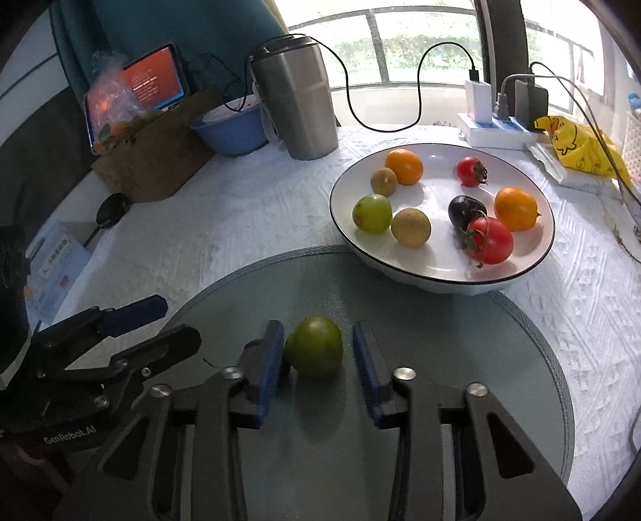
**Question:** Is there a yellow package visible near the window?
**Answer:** Yes, a yellow package is visible near the window.

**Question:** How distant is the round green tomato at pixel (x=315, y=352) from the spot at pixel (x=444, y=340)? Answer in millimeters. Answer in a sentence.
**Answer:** It's about 73 mm.

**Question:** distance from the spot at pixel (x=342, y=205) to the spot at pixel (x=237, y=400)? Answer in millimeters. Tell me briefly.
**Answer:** Looks like 149 mm.

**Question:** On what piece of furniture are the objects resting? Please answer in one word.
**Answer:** Table

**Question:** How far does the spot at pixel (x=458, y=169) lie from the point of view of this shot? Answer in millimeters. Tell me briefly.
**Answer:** Looks like 185 mm.

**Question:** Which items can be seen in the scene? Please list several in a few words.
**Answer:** Plate, fruit, tomatoes, metal container, cables, gripper

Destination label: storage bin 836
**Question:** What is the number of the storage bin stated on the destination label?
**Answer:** The destination label states storage bin 836.

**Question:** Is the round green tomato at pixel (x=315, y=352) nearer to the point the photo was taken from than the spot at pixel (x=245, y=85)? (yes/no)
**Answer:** Yes.

